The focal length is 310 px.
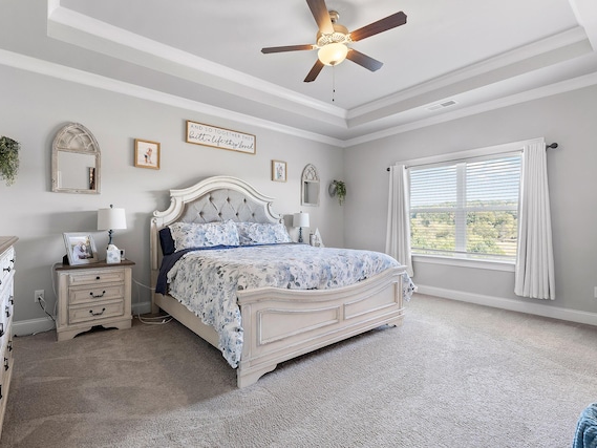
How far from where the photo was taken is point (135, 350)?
255 cm

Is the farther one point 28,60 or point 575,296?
point 575,296

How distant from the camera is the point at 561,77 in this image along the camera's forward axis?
11.2 ft

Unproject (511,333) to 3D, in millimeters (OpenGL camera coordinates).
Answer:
(2081, -1069, -3145)

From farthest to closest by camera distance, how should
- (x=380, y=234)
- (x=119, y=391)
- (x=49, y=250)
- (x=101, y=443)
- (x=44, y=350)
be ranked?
(x=380, y=234) > (x=49, y=250) > (x=44, y=350) > (x=119, y=391) > (x=101, y=443)

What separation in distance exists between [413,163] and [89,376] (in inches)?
183

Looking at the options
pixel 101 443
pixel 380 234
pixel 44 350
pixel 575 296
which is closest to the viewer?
pixel 101 443

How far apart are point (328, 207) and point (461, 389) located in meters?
3.94

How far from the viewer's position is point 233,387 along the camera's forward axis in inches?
80.6

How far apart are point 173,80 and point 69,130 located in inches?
45.9

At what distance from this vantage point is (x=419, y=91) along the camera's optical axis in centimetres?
412

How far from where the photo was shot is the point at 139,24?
8.98 feet

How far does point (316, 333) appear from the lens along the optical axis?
98.6 inches

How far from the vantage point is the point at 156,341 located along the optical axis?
2764 millimetres

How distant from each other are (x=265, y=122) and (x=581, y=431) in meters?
4.56

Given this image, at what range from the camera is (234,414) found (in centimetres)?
177

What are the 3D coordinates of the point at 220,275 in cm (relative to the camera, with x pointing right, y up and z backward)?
(-58, -38, -229)

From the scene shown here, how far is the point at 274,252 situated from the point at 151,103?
2.32 metres

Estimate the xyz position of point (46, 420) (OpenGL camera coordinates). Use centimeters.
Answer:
(-137, -107, -166)

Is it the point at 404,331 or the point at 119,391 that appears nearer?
the point at 119,391

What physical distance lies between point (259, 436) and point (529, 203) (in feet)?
12.6

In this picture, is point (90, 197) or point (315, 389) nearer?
point (315, 389)

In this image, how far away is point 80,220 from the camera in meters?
3.17
